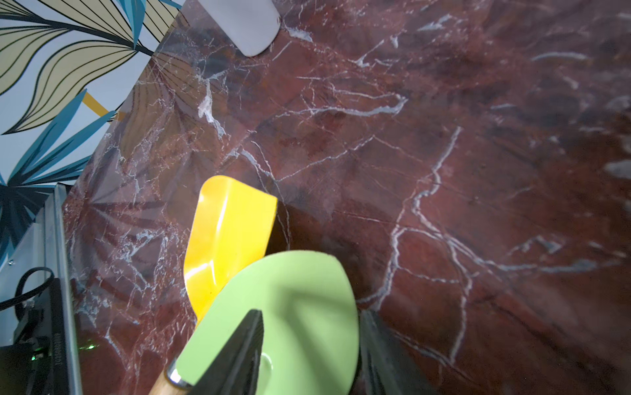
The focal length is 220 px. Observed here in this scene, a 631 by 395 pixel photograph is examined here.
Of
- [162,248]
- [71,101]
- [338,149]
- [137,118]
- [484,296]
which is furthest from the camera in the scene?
[71,101]

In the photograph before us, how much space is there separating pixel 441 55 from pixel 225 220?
15.1cm

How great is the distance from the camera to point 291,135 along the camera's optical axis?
15.8 centimetres

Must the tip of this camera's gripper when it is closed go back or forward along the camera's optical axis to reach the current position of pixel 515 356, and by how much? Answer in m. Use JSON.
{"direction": "back", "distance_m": 0.018}

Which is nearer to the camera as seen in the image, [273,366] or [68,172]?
[273,366]

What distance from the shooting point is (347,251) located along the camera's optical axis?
11.6cm

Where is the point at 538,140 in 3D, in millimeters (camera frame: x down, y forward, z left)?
(-21, 91, -94)

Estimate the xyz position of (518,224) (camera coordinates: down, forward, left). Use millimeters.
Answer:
(11, 87, -82)

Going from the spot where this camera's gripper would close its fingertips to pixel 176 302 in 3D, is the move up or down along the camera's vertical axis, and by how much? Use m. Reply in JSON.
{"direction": "down", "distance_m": 0.025}

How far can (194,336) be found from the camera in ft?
0.37

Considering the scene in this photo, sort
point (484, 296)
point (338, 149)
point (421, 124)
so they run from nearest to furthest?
point (484, 296) < point (421, 124) < point (338, 149)

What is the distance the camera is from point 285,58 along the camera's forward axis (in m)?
0.19

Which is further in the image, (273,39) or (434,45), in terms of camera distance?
(273,39)

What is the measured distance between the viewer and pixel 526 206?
8.7 cm

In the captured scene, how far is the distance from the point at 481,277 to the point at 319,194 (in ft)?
0.27

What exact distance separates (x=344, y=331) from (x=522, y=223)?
0.272ft

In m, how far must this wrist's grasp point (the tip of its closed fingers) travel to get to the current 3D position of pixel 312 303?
0.007

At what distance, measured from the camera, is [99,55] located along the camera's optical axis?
1.183 ft

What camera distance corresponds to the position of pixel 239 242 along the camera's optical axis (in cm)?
13.1

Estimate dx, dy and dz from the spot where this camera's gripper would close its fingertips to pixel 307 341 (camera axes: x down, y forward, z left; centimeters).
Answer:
(1.1, 0.4, 0.2)

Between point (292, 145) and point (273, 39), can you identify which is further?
point (273, 39)

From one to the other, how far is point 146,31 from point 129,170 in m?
0.27

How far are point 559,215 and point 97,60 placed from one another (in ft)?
1.84

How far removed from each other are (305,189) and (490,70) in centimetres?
11.0

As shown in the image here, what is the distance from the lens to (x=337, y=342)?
0.10 meters

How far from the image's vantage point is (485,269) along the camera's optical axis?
3.45 inches

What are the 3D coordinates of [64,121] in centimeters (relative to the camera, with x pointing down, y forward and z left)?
(-11.2, 36.7, 40.8)
